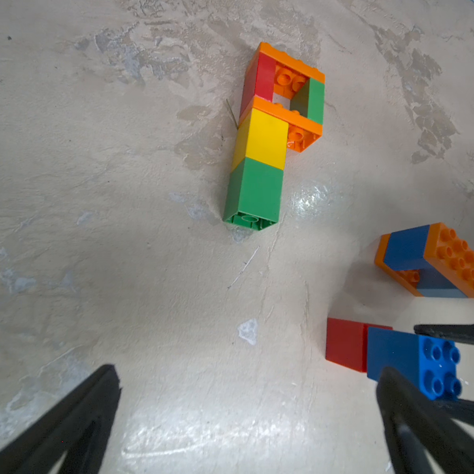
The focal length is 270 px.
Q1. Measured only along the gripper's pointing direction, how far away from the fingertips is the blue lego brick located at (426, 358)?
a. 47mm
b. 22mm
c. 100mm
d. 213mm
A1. a

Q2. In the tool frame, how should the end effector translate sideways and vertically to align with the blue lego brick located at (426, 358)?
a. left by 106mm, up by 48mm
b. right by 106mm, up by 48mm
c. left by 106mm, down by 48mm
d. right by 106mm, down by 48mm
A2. d

